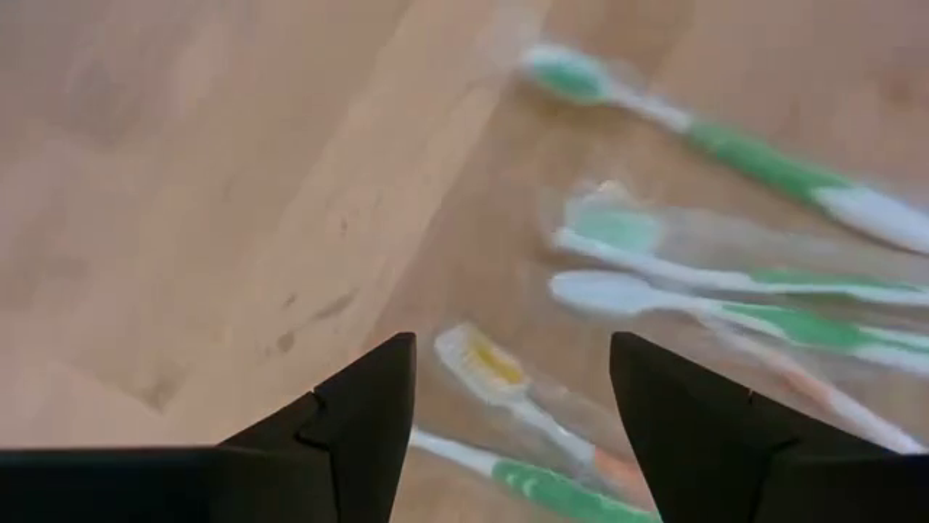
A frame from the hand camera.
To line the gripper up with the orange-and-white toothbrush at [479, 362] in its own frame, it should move 0.6 cm left and 3.0 cm down.
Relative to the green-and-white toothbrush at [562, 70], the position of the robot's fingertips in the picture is lower.
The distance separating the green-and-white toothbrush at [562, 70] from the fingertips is 11.4 cm.
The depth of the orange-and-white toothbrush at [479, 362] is 16.1 cm.
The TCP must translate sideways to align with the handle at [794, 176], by 11.0 cm right.
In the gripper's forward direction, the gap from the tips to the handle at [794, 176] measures 7.7 cm.
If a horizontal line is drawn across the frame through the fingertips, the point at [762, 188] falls above it.
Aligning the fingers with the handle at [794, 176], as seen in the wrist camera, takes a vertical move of 2.8 cm up.
